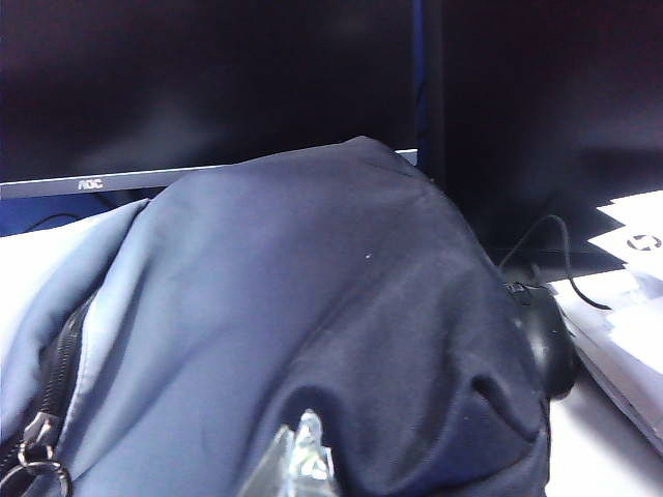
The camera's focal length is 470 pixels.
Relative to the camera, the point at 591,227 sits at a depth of 45 cm.
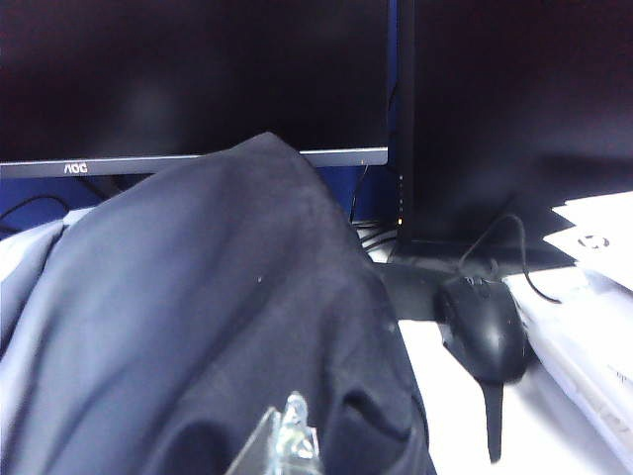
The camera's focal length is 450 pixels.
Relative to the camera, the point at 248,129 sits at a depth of 43 cm.
